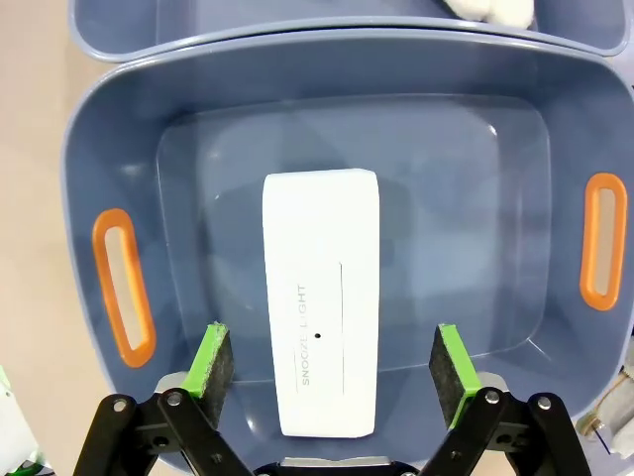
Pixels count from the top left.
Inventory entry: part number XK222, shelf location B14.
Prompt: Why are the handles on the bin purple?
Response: They're orange, not purple.

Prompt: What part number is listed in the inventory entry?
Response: The part number listed is XK222.

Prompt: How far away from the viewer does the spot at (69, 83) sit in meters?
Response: 0.206

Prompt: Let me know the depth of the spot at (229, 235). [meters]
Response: 0.221

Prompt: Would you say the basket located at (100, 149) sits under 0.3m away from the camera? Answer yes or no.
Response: Yes.

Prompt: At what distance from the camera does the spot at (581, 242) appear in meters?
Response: 0.189

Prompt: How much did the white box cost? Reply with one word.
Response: Unknown

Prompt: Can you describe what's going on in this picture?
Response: A camera looks down into a blue-grey plastic bin that holds a long white box with printed lettering. Two black gripper fingers with green pads reach in from the bottom of the view. Part of another similar bin is visible along the top, and the surface around them is pale beige.

